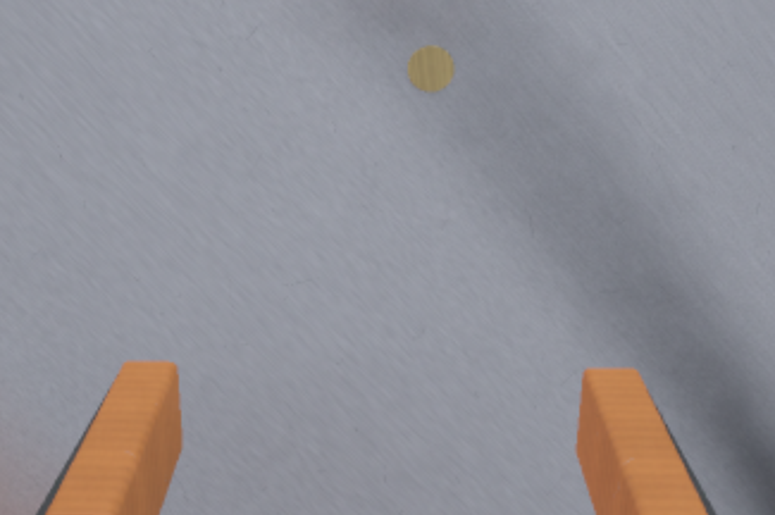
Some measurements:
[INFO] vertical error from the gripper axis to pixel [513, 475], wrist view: 230 mm down
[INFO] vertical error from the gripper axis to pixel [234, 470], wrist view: 228 mm down
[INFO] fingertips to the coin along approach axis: 279 mm
